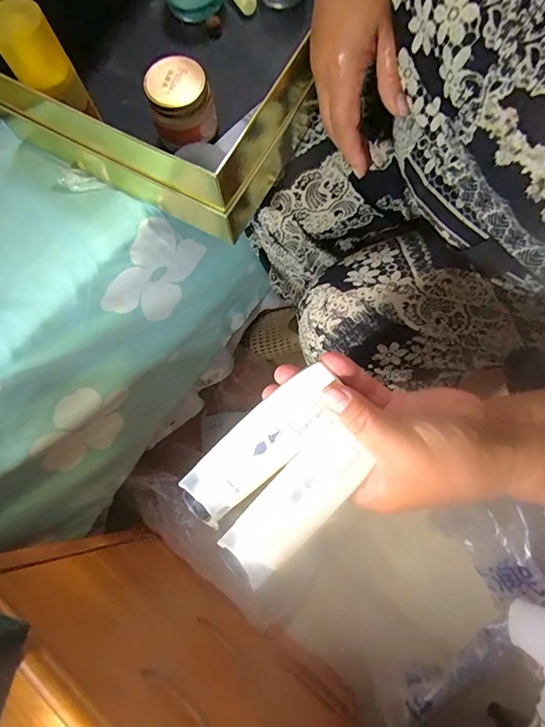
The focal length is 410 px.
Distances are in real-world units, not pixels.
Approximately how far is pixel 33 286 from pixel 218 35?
319mm

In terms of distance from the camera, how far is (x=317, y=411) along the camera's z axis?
251 millimetres

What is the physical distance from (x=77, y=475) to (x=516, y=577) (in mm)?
635

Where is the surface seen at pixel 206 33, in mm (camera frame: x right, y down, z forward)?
(-69, -343, 429)

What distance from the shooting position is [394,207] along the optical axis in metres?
0.461

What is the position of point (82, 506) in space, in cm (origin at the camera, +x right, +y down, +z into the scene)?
(-25.4, 19.1, 55.0)

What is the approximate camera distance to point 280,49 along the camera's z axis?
0.432 meters

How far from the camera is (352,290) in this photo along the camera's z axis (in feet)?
1.270

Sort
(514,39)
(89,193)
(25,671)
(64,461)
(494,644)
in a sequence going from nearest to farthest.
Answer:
(514,39), (25,671), (89,193), (64,461), (494,644)

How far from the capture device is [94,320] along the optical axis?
422 millimetres

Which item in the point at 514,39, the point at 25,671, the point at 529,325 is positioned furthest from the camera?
the point at 529,325

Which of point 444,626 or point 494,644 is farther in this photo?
point 444,626

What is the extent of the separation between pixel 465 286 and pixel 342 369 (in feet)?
0.594

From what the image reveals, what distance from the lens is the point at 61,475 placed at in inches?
19.67

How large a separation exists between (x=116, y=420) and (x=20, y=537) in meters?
0.170

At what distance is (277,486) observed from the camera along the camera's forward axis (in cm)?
25.3

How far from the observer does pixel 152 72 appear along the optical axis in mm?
356

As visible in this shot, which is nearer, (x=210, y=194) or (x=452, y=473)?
(x=452, y=473)

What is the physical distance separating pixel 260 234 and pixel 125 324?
0.625 ft

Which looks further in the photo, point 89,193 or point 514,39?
point 89,193

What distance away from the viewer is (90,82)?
42.2cm

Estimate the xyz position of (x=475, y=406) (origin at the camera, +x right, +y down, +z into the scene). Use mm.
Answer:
(120, 25, 243)

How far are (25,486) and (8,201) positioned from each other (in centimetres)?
30.2
